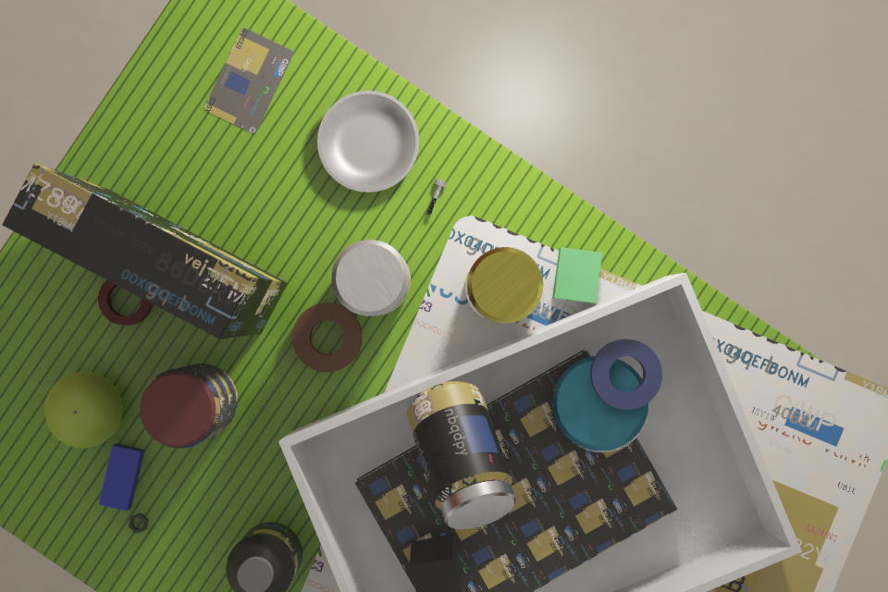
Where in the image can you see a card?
(249, 80)

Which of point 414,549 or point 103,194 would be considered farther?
point 414,549

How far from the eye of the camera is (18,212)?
4.114ft

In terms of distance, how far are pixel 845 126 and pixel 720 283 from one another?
26.7 cm

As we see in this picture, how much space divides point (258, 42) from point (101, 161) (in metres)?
0.185

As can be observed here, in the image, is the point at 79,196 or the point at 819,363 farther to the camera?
the point at 819,363

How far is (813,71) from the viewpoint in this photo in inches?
86.12

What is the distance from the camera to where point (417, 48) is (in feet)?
7.177

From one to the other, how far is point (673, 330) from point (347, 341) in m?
0.304

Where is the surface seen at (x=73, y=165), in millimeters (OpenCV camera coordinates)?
(-347, -122, 1542)

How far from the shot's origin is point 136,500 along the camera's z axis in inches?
60.61

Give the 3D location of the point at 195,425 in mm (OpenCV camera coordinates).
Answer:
(-210, 109, 1391)

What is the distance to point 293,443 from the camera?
1.419 metres

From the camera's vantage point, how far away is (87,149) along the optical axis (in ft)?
5.059

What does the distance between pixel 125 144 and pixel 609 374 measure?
49.9cm

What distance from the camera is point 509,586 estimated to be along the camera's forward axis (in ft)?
4.924

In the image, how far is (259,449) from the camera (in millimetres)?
1540

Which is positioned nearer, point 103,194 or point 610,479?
point 103,194

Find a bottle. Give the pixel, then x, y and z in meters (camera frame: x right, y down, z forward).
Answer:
(265,559), at (-0.154, 0.227, 1.422)
